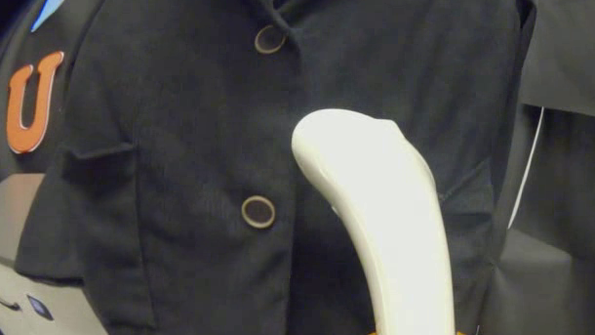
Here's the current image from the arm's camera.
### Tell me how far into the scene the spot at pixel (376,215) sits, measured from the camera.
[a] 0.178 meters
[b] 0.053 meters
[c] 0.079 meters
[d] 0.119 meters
d

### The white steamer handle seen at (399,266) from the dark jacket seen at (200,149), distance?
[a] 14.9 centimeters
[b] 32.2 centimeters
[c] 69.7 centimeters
a

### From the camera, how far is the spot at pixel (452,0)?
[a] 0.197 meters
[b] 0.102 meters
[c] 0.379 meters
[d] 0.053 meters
a

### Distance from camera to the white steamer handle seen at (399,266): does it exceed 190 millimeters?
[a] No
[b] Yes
a

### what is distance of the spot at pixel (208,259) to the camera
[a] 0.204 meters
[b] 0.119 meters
a

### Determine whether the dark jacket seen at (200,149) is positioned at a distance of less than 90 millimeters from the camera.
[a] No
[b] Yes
a

